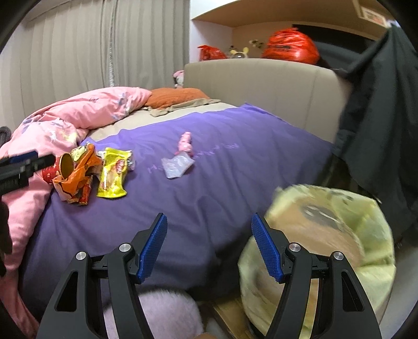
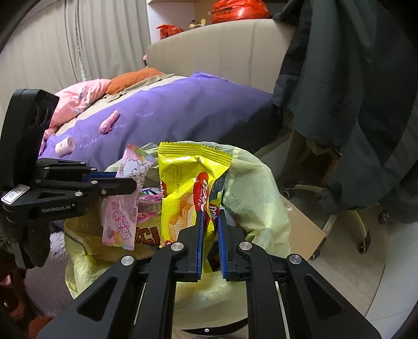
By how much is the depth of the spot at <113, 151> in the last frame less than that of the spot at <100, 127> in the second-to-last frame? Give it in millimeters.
376 mm.
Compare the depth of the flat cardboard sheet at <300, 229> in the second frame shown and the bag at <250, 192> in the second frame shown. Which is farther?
The flat cardboard sheet.
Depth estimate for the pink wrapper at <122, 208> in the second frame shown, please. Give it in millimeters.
Roughly 156 mm.
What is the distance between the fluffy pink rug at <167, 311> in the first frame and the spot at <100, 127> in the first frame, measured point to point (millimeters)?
Roughly 859 mm.
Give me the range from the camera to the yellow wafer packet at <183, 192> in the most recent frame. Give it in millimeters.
Roughly 132 mm.
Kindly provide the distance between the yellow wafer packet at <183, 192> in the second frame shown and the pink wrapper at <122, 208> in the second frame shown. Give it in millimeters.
Roughly 79 mm.
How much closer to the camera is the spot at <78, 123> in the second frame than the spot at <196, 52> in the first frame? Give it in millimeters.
784 mm.
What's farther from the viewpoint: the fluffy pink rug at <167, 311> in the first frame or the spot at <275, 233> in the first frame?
The fluffy pink rug at <167, 311> in the first frame.
